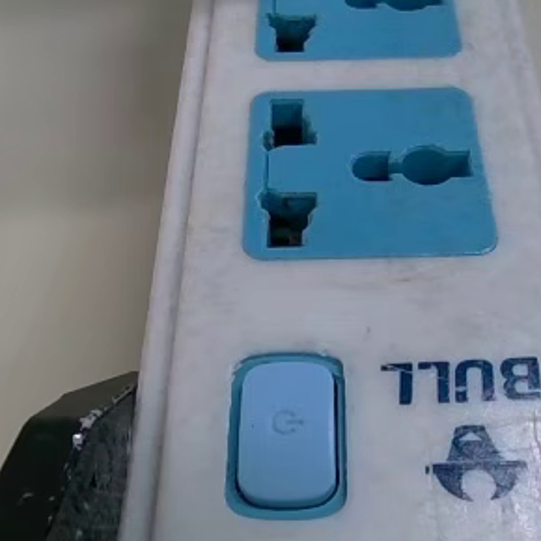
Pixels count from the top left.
- Judging by the image, how wide do you think the blue button is?
- Approximately 1.1 cm.
- From the camera, how far is the blue button?
- Approximately 7.6 cm.
